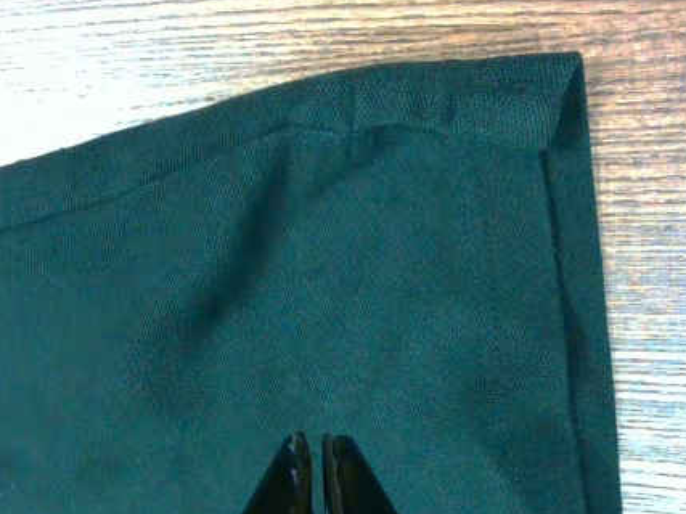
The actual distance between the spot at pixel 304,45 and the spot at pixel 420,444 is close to 106 millimetres.
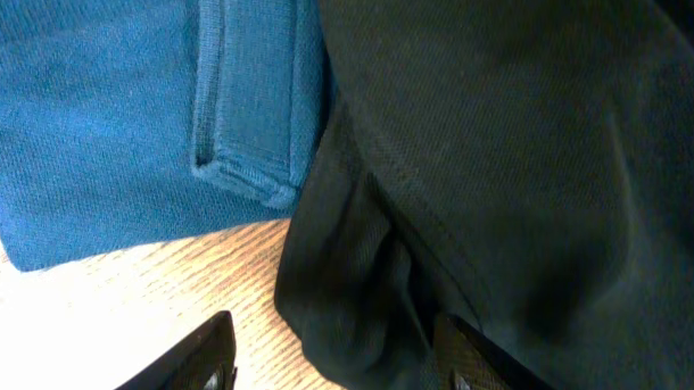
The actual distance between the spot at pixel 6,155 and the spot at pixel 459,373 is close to 128 millimetres.
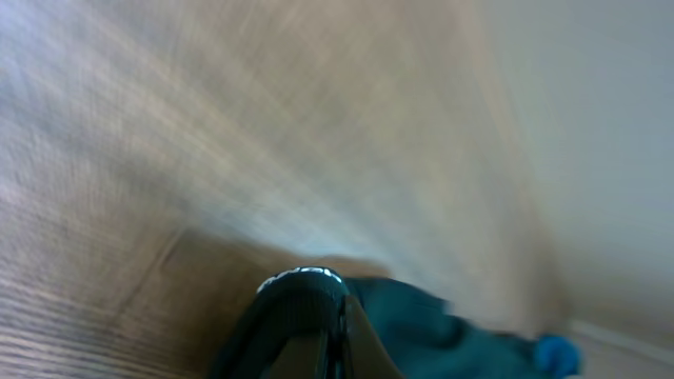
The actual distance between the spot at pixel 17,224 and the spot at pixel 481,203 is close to 352 millimetres.
